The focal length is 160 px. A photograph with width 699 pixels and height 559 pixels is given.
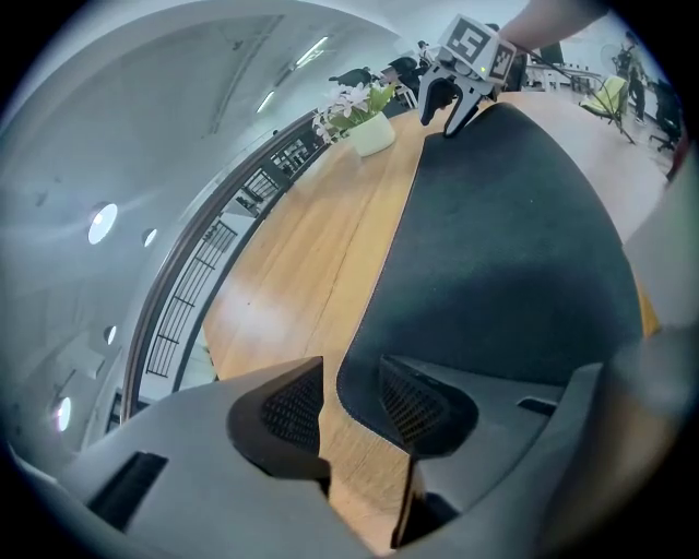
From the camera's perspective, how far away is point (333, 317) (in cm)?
16.2

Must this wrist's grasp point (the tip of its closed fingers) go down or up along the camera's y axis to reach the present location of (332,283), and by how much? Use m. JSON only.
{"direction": "up", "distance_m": 0.043}

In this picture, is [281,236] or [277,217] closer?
[281,236]

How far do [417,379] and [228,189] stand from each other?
874 mm

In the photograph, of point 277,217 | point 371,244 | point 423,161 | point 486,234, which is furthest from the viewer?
point 277,217

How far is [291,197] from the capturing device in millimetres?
538

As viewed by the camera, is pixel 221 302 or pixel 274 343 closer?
pixel 274 343

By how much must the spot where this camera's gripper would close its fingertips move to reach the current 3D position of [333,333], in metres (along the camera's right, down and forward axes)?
(-0.025, 0.004, 0.042)

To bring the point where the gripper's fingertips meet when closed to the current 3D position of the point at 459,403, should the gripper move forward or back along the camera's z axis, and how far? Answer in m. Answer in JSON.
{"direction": "back", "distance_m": 0.068}

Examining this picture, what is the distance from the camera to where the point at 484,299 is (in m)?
0.095

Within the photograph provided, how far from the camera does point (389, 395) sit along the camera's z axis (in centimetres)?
8.5

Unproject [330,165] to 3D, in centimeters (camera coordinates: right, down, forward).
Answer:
(-7.1, -37.0, 49.8)

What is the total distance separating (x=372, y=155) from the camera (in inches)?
13.77

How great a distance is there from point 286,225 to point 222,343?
1.006 ft

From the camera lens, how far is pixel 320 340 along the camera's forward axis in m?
0.156

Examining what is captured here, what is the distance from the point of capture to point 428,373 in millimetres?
63

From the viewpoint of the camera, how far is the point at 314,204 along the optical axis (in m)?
0.358

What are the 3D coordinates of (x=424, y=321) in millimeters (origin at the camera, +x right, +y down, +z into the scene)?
(53, 35, 112)

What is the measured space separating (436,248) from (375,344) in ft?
0.323

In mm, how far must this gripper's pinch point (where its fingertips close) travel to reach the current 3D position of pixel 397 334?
29

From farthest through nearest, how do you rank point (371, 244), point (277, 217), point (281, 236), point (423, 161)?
1. point (277, 217)
2. point (281, 236)
3. point (423, 161)
4. point (371, 244)

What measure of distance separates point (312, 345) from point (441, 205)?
0.201 m

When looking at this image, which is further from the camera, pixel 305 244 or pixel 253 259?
pixel 253 259

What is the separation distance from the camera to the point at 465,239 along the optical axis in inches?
4.87

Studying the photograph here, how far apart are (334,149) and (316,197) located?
47.3cm

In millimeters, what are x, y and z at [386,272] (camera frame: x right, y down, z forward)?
(33, -2, 155)

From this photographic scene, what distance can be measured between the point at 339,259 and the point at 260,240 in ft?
1.202
